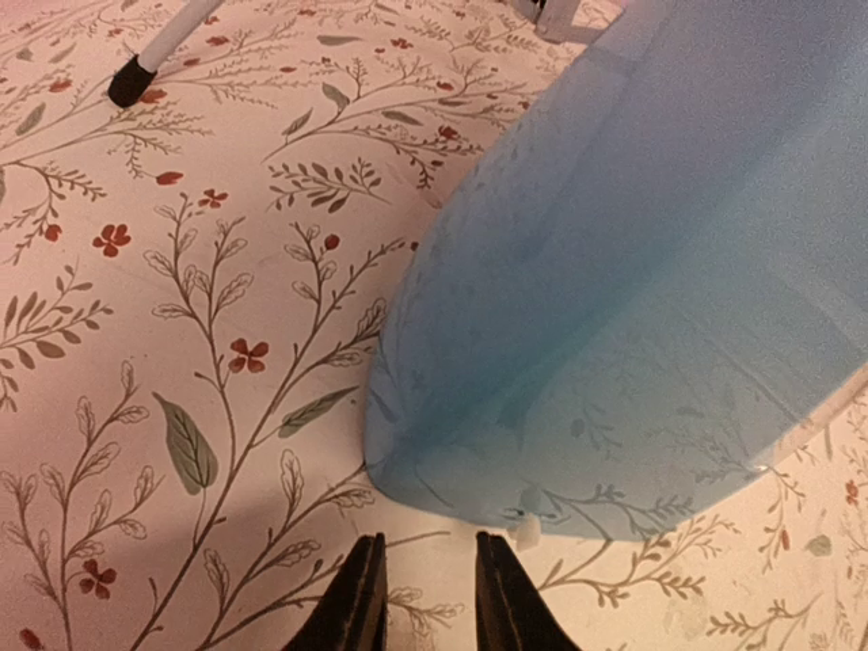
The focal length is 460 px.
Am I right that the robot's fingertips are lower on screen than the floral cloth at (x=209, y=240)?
Yes.

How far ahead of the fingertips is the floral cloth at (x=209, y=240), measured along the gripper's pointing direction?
0.098 m.

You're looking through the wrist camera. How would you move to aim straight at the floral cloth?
0.086 m to the left, 0.044 m up.

